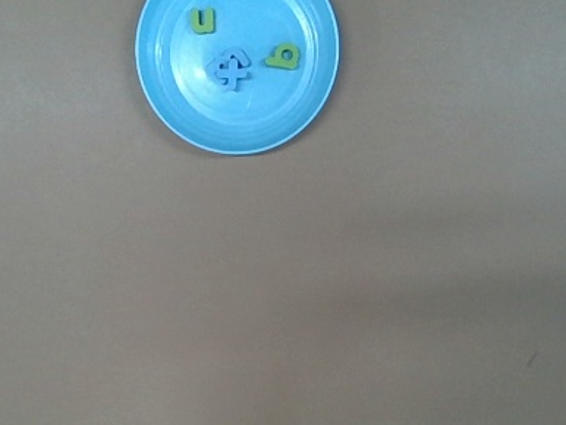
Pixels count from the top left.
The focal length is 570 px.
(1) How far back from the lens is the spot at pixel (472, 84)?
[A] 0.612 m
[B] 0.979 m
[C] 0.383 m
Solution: [A] 0.612 m
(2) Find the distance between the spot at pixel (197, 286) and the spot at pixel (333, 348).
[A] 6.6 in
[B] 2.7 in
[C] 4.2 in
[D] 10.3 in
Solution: [A] 6.6 in
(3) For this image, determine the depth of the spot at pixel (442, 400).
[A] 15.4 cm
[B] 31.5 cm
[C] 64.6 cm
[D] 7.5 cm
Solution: [C] 64.6 cm
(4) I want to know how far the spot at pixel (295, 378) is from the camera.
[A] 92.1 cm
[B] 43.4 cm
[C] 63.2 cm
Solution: [C] 63.2 cm
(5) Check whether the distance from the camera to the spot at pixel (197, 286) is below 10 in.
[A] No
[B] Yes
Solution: [A] No
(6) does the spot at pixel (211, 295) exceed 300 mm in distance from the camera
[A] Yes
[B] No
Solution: [A] Yes
